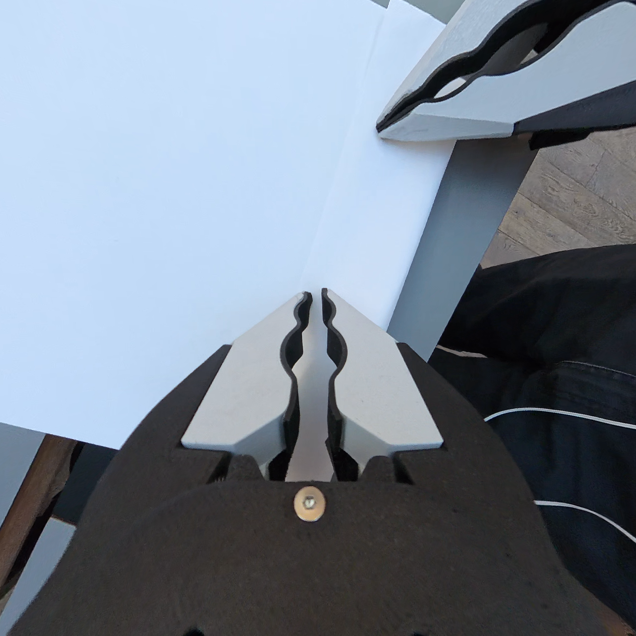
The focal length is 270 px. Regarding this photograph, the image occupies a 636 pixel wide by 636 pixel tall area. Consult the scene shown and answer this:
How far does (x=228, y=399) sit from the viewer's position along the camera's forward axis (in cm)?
7.6

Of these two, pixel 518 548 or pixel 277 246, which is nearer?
pixel 518 548

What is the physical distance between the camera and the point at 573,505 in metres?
0.225

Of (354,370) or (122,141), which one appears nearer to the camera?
(354,370)

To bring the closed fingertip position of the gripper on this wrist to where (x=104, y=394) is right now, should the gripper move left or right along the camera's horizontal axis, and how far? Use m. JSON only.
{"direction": "left", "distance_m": 0.118}

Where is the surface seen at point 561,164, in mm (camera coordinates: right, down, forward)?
(971, -611, 1065)

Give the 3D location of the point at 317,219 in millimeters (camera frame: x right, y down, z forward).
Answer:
(0, -57, 153)

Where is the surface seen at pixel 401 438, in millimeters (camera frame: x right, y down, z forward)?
(20, 29, 65)

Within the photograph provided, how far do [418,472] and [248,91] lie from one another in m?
0.188

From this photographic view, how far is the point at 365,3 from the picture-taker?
0.147 meters

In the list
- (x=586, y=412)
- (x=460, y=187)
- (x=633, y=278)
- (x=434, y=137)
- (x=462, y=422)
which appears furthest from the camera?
(x=633, y=278)

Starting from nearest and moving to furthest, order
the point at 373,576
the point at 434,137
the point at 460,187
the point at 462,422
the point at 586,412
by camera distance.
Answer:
the point at 373,576 < the point at 462,422 < the point at 434,137 < the point at 460,187 < the point at 586,412

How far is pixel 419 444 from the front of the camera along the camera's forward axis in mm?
64

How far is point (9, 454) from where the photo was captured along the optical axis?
0.476ft

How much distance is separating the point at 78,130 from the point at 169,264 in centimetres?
8.0

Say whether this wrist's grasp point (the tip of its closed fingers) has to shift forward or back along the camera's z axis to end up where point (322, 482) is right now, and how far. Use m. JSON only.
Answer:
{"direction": "back", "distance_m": 0.100}

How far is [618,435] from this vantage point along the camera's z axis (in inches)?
8.54

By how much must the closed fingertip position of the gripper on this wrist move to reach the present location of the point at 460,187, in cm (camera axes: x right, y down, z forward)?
(8.6, -6.4, 0.7)

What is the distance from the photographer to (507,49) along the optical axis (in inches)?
5.25

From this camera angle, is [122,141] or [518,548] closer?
[518,548]

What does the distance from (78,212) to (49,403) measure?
0.343ft

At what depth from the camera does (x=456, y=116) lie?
12.3cm

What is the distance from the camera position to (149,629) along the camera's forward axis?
37mm

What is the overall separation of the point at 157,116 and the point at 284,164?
0.070m

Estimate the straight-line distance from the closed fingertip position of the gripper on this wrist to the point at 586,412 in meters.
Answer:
0.272

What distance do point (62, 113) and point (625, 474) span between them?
1.443 feet

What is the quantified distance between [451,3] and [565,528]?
0.393m
